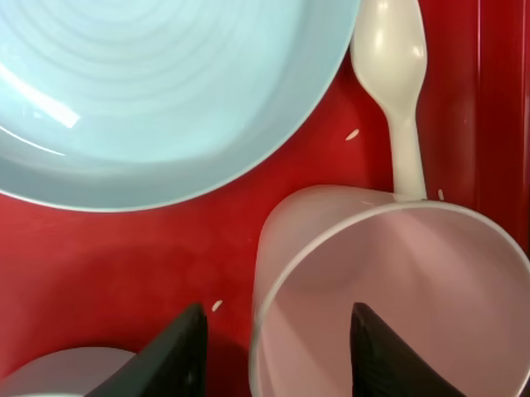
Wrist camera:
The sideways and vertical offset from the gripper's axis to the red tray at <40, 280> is 0.102 meters left and 0.033 meters down.
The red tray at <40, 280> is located 0.120 meters from the end effector's fingertips.
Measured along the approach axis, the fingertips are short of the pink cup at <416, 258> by 0.046 meters.
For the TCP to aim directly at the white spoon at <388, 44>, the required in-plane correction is 0.044 meters right and 0.058 meters up.
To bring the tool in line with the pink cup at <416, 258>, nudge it right.
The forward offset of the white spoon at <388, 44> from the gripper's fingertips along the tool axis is 0.091 meters.
